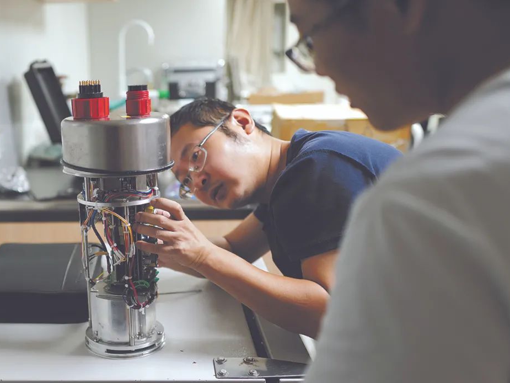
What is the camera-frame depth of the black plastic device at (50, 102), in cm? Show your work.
Edge pixels: (29, 65), (61, 142)
True span across the line of sight: about 31.7 cm
Apparent span = sqrt((61 - 29)^2 + (142 - 65)^2) = 83 px
Focal length: about 560 px
Distance = focal length * true span / apparent span = 560 * 31.7 / 83 = 213.9 cm
